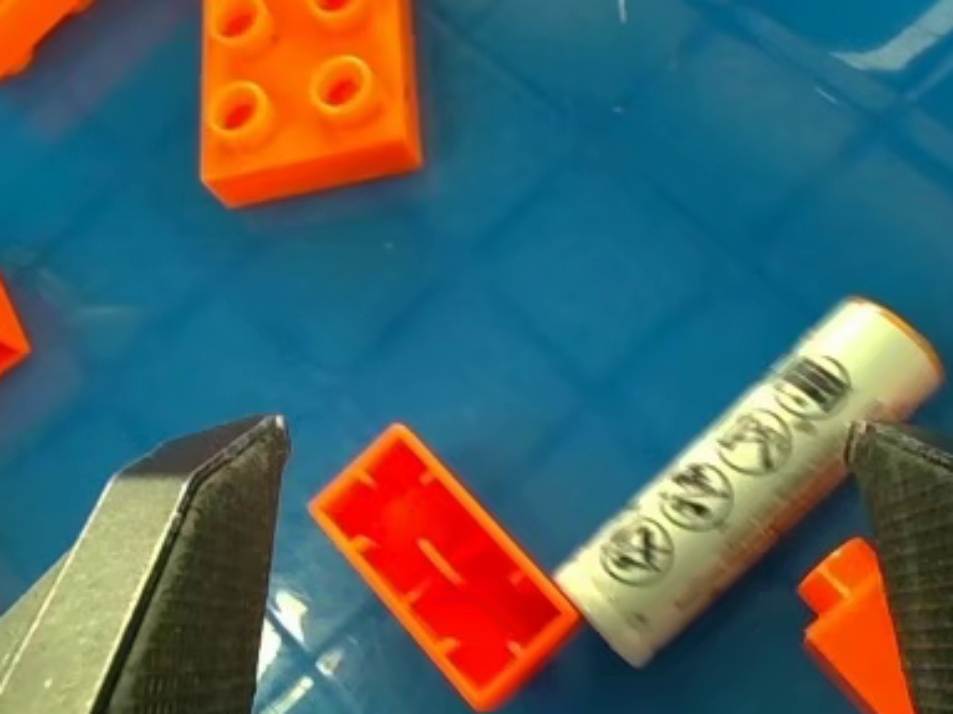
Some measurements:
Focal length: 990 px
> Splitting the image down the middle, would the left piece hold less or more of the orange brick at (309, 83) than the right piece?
More
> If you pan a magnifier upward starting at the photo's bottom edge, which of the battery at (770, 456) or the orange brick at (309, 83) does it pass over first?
The battery
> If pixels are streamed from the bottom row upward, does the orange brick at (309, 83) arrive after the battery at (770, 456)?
Yes
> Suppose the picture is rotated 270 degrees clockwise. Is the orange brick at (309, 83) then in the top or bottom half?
Bottom
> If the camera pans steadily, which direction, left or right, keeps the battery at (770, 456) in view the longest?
Right
